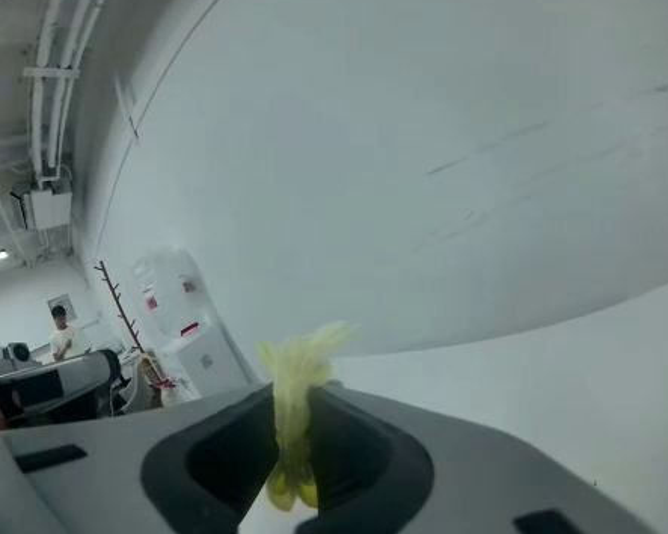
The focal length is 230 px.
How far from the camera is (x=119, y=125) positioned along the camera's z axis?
1.022 meters

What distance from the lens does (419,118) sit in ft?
1.629

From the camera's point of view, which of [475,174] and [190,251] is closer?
[475,174]

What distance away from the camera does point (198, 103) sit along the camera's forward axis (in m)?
0.734

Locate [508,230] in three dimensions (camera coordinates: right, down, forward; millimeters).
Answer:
(424, -87, 491)

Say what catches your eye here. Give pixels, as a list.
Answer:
- cloth [299, 403]

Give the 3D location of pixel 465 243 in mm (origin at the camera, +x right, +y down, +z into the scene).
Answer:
(331, -58, 546)

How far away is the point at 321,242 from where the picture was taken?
2.352 ft

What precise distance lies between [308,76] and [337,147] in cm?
24.5

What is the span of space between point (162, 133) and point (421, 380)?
1443 mm

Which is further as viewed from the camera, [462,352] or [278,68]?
[278,68]

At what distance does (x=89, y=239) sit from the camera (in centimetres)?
208.7

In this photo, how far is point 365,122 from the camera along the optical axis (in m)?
0.551

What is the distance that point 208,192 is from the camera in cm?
85.4

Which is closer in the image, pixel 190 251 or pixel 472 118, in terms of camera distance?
pixel 472 118

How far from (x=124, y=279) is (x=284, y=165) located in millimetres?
2203

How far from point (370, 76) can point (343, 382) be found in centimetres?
73.1

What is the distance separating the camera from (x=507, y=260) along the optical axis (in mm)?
510
